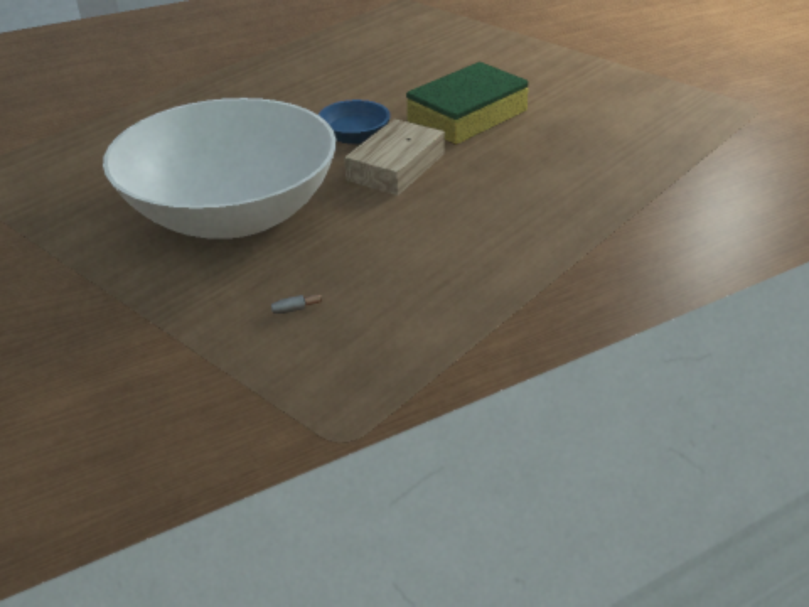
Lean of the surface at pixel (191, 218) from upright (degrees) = 24
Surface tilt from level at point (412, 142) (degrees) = 0
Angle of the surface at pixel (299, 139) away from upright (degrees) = 31
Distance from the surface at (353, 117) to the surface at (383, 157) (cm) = 11
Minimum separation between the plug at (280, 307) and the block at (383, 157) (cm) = 14
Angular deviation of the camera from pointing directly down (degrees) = 52
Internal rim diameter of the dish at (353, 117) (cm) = 6
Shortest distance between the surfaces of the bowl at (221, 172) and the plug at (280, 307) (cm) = 6
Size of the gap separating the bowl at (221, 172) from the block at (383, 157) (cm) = 2
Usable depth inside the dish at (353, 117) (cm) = 1
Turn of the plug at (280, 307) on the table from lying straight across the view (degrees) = 18
